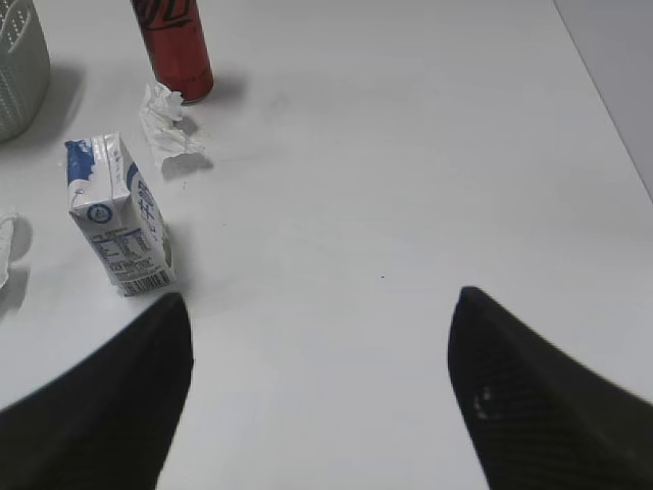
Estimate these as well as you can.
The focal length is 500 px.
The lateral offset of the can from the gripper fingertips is 128 mm to the left.
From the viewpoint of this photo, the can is 460 mm away.
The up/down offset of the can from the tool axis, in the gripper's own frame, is 33 mm up.
